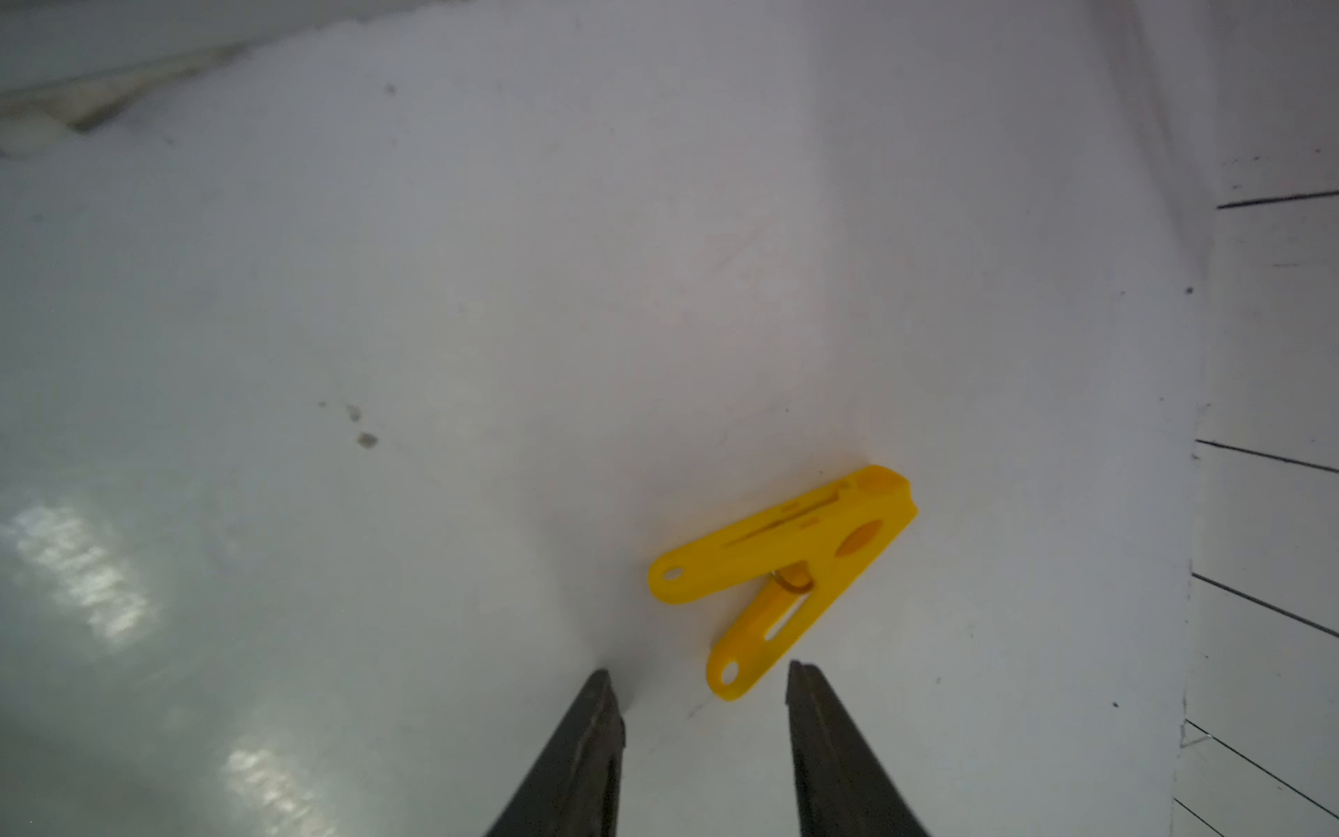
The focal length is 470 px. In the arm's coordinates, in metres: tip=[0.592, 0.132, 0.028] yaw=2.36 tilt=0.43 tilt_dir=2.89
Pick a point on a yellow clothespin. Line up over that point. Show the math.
Yellow clothespin: at (816, 538)
Where the gripper would land: (668, 646)
Offset right in the image ≈ 0.030 m
Offset up in the image ≈ 0.024 m
Image right, in the arm's axes = (cos(yaw), sin(yaw)) = (cos(2.36), sin(2.36)) = (-0.710, 0.704)
Image up, in the arm's axes = (-sin(yaw), cos(yaw)) = (-0.704, -0.710)
Move = offset right · image right + offset up · image up = 0.030 · (-0.710, 0.704) + 0.024 · (-0.704, -0.710) = (-0.038, 0.004) m
New position = tip + move = (0.592, 0.132) + (-0.038, 0.004) = (0.554, 0.136) m
Length of the move = √((-0.038)² + 0.004²) = 0.038 m
Lined up to begin with (within 0.02 m)? 0.038 ≥ 0.02, so no
